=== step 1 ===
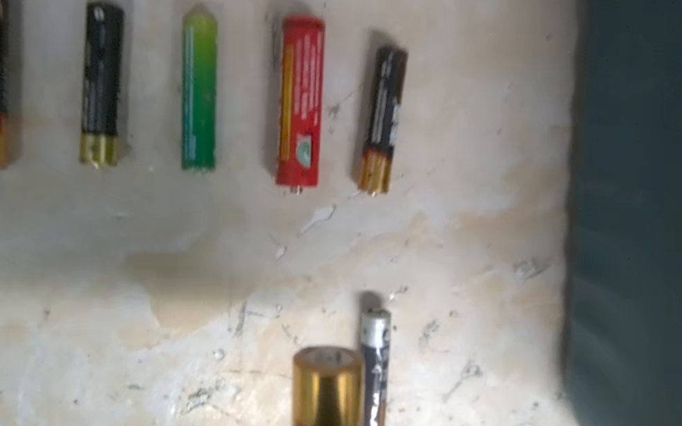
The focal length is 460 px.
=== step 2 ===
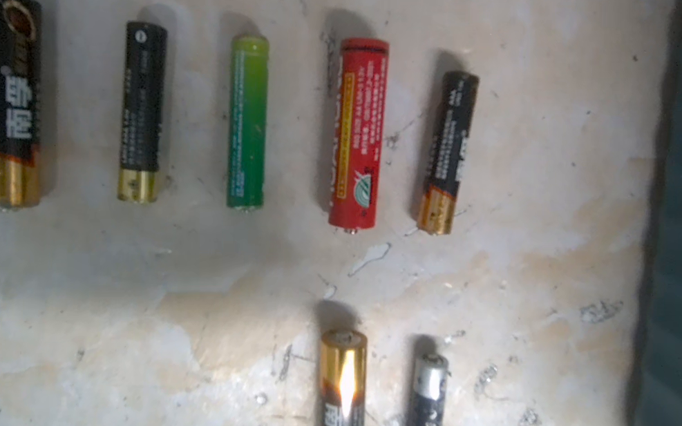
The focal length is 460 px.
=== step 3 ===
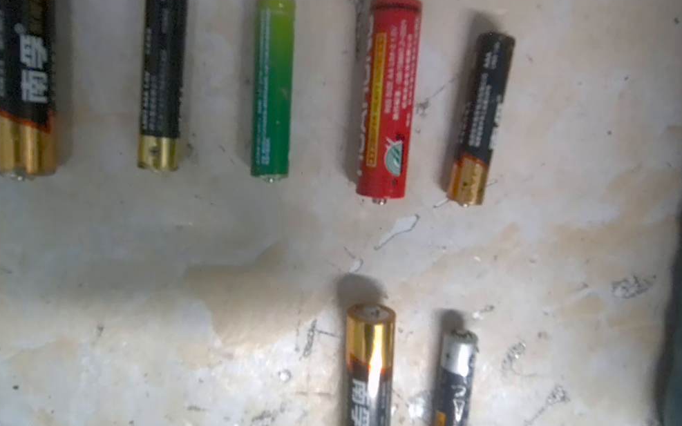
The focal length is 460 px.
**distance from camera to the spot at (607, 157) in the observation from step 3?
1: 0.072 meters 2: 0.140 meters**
2

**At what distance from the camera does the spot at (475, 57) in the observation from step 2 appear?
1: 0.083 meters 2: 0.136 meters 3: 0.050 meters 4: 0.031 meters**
2

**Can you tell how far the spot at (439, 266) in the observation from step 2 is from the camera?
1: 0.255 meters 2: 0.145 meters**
2

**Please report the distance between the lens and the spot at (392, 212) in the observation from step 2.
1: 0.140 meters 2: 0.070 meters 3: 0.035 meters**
1

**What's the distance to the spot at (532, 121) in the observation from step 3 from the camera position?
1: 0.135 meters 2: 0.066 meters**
1

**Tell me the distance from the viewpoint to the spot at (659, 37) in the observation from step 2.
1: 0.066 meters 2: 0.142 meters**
2

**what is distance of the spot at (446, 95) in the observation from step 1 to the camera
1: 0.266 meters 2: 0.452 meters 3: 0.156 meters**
3

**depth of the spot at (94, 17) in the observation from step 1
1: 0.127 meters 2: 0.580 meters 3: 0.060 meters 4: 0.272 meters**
1

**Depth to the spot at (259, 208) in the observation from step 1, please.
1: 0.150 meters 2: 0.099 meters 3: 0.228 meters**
1

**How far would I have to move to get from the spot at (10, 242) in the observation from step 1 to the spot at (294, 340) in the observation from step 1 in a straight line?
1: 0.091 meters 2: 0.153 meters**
1

